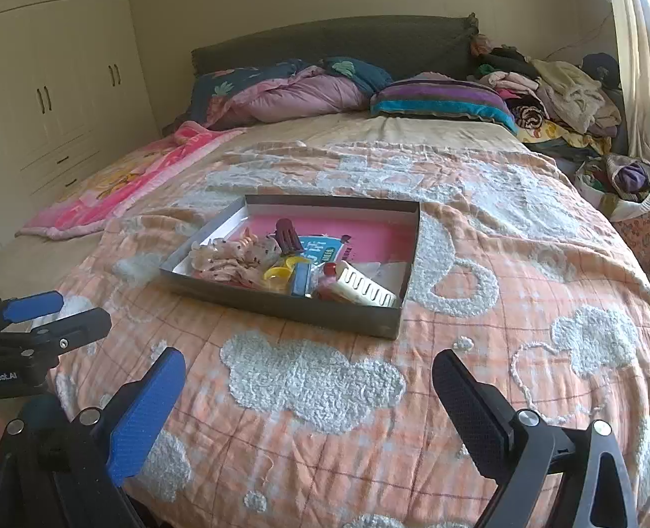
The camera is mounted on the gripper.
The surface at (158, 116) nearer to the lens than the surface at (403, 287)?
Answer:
no
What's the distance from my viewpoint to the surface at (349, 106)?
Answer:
131.2 centimeters from the camera.
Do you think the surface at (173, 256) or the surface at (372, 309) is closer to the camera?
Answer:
It's the surface at (372, 309).
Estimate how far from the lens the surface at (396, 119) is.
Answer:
Roughly 112.6 centimeters.
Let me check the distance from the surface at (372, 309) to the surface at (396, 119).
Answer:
109.0 centimeters or so.
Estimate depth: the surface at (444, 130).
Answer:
Close to 95.3 centimeters.
